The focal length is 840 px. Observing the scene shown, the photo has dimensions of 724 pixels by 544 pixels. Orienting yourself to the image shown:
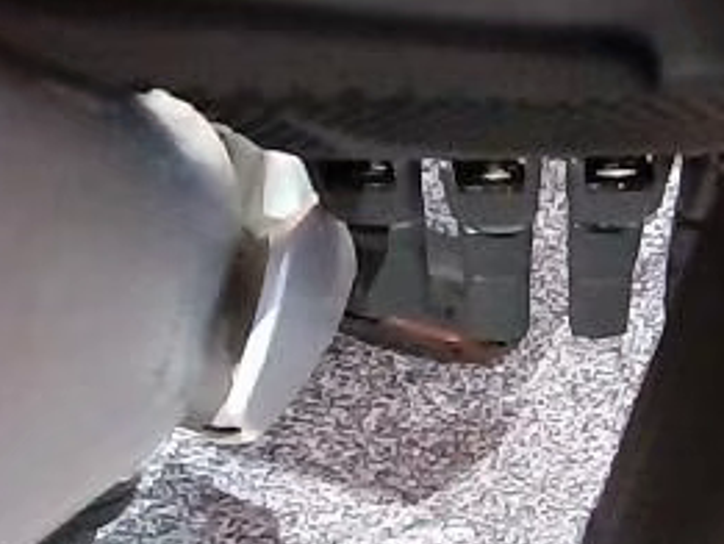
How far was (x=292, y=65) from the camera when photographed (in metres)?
0.067

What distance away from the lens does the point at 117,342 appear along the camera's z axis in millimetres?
109

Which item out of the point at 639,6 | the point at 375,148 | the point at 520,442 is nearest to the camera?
the point at 639,6

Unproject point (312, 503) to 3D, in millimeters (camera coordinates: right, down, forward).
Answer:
(-31, 147, 534)

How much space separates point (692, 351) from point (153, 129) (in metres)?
0.072

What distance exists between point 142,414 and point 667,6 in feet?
0.314

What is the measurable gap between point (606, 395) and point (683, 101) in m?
0.477

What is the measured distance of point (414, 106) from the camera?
7.2 cm

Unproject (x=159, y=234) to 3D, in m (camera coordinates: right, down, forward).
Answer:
(-0.024, -0.004, 0.113)

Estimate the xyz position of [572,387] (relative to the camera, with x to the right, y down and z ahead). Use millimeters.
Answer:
(132, 72, 514)

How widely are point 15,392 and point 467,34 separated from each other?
5.9 centimetres

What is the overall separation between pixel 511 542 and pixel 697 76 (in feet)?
1.668

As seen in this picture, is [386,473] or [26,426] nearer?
[26,426]

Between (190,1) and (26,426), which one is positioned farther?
(26,426)

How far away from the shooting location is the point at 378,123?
3.06 inches

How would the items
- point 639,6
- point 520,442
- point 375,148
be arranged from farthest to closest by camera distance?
point 520,442
point 375,148
point 639,6

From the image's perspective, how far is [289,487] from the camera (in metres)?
0.535

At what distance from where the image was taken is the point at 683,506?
0.058 metres

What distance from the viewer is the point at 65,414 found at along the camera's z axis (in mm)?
102

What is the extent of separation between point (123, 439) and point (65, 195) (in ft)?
0.146

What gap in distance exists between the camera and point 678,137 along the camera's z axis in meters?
0.069

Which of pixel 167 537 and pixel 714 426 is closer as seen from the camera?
pixel 714 426

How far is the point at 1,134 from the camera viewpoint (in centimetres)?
8.0
